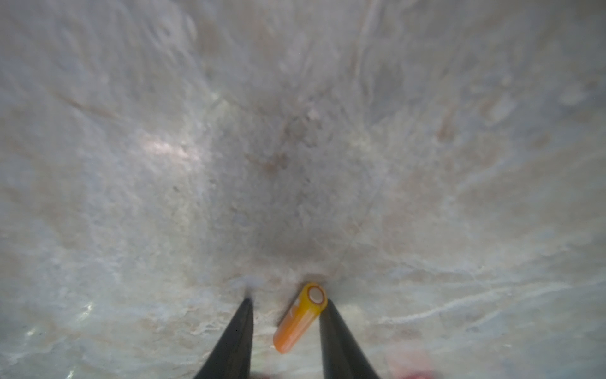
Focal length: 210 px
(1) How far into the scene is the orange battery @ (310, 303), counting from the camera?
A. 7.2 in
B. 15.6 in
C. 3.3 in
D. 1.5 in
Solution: C. 3.3 in
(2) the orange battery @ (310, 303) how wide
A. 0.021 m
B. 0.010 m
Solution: B. 0.010 m
